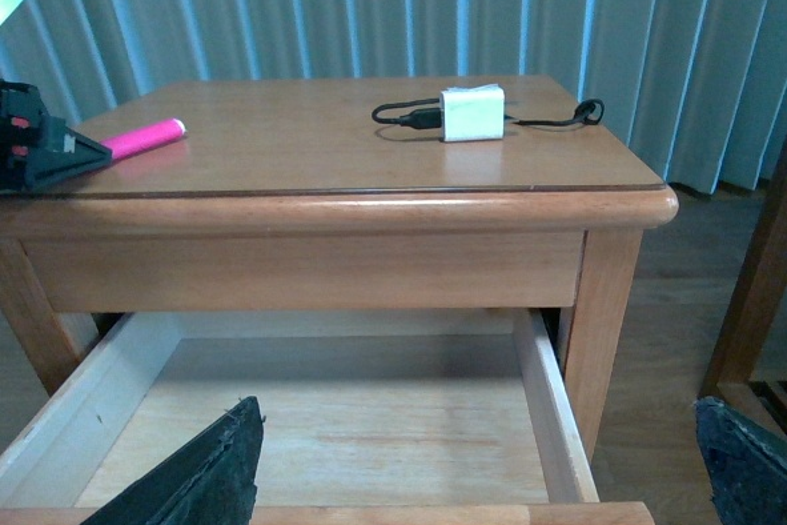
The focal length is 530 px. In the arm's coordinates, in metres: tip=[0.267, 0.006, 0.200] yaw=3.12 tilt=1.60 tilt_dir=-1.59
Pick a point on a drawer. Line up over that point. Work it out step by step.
Drawer: pixel (334, 516)
Spot straight below the gripper: below the picture
Offset right in the picture ≈ -0.054 m
Offset up in the picture ≈ 0.086 m
Picture right, in the arm's axes = (cos(yaw), sin(yaw)) = (cos(3.12), sin(3.12)) = (-1.000, 0.022)
Picture up, in the arm's axes = (-sin(yaw), cos(yaw)) = (-0.022, -1.000)
Move = offset right · picture right + offset up · picture up = -0.054 · (-1.000, 0.022) + 0.086 · (-0.022, -1.000) = (0.052, -0.087) m
New position = tip + move = (0.267, 0.006) + (0.052, -0.087) = (0.319, -0.081) m
Distance to move = √(0.052² + (-0.087)²) = 0.101 m
Lined up already (within 0.02 m)? 0.101 ≥ 0.02, so no
